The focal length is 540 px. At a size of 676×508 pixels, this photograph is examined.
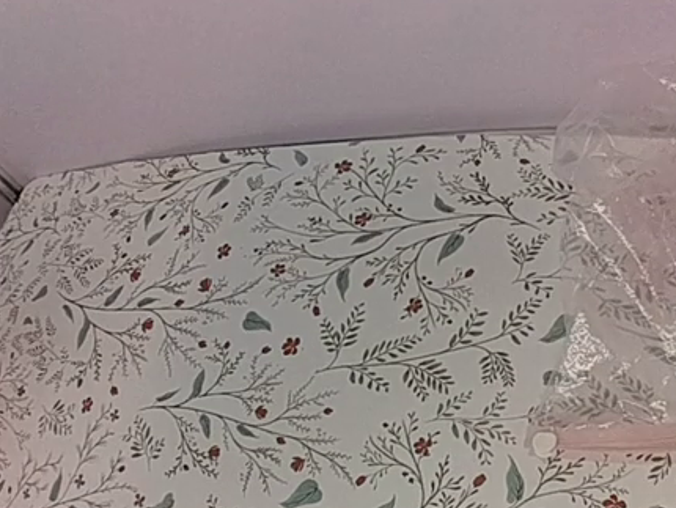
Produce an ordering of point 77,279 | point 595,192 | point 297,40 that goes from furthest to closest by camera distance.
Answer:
point 77,279 > point 297,40 > point 595,192

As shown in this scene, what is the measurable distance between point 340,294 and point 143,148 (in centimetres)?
38.9

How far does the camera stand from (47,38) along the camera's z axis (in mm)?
536

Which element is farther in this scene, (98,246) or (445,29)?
(98,246)

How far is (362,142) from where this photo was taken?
550mm

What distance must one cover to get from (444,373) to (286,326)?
14.5 centimetres

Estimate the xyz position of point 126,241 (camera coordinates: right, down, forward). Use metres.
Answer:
(-0.252, -0.016, 0.606)

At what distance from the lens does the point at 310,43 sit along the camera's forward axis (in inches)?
18.92

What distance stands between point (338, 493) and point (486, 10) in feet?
1.299

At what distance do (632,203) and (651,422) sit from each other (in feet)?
0.607

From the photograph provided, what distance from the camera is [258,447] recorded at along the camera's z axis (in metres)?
0.401

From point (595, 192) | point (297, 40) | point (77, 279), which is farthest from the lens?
point (77, 279)

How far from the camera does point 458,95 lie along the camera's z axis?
0.490m

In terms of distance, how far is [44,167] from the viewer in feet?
2.548

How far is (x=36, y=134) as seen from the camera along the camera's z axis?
27.68 inches

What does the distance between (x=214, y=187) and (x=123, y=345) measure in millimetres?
200

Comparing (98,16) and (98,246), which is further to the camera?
(98,246)

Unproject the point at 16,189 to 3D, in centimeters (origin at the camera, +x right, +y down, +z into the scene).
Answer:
(-57.3, -11.8, 83.6)

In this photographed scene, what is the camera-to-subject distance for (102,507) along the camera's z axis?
42.1 cm

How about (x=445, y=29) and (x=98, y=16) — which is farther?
(x=98, y=16)

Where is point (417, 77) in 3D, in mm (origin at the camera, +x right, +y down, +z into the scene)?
(72, -167, 486)

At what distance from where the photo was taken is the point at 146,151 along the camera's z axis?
0.685 meters

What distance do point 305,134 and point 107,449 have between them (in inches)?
15.27
